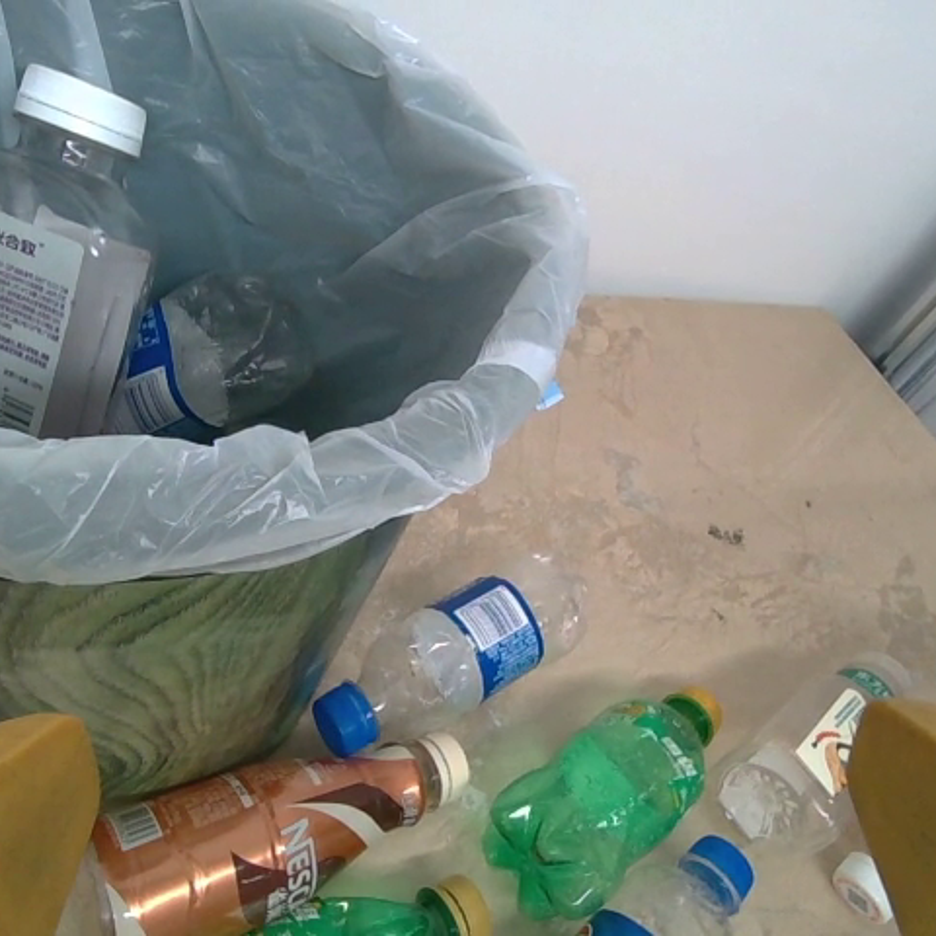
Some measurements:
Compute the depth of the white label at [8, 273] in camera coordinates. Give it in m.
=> 0.260 m
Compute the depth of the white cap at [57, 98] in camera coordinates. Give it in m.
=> 0.249 m
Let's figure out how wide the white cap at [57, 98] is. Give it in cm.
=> 1.6 cm
